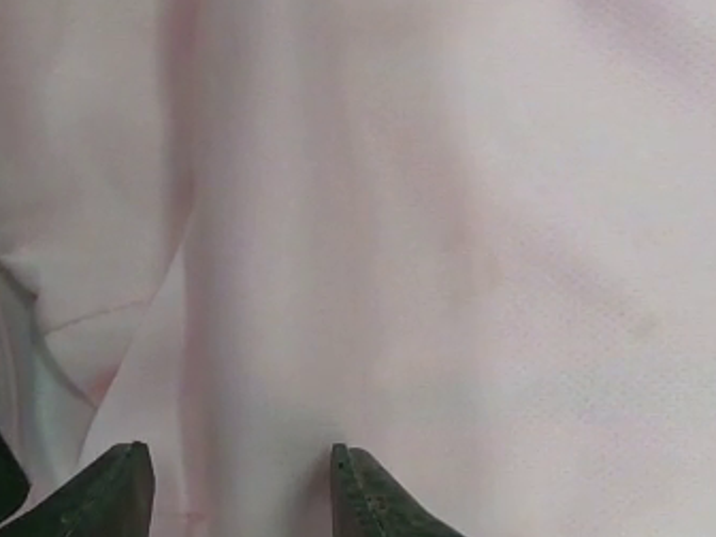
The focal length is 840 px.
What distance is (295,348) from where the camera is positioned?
15.5 centimetres

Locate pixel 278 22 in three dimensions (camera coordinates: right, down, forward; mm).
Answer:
(-15, -44, 154)

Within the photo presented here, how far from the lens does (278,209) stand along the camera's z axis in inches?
6.08

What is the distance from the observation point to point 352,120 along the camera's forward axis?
164 millimetres

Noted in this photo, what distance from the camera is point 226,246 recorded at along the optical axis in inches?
6.06

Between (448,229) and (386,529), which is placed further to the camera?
(448,229)

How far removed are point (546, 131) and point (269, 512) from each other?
0.093 metres

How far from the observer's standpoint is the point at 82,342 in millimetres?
164

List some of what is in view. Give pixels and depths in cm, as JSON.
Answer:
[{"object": "shirt", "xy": [608, 231], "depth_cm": 17.6}]

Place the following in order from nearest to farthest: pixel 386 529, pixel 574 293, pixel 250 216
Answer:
pixel 386 529 → pixel 250 216 → pixel 574 293

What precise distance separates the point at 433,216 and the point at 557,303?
1.23 inches

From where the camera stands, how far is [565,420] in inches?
6.85

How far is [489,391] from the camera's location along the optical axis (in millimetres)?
170

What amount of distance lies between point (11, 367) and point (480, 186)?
10.3cm

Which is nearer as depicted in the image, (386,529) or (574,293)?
(386,529)

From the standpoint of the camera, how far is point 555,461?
0.173 metres

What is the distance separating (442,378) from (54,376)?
80 millimetres

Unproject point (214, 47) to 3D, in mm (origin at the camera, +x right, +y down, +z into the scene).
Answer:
(-27, -40, 157)
